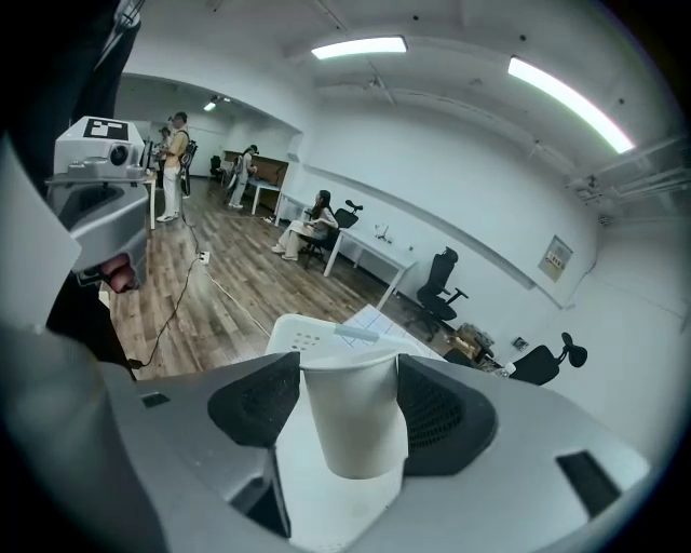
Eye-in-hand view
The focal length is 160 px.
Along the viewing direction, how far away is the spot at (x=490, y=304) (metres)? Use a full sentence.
The spot at (x=490, y=304) sits 2.03 metres from the camera.
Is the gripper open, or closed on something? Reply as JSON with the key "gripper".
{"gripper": "closed on something"}
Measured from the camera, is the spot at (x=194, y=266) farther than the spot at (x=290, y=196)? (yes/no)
No
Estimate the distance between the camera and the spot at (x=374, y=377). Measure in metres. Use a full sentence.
The distance between the lens and the spot at (x=374, y=377) is 0.08 metres.
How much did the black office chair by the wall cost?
I can't tell the chair's price from a photo.
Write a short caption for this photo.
A wide-angle wrist view shows a gripper and a pale cup in a white-walled room with people and desks in the background.
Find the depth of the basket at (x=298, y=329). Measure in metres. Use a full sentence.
The basket at (x=298, y=329) is at a depth of 0.24 metres.
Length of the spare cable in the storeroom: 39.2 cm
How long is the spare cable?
The spare cable is 39.2 cm long.
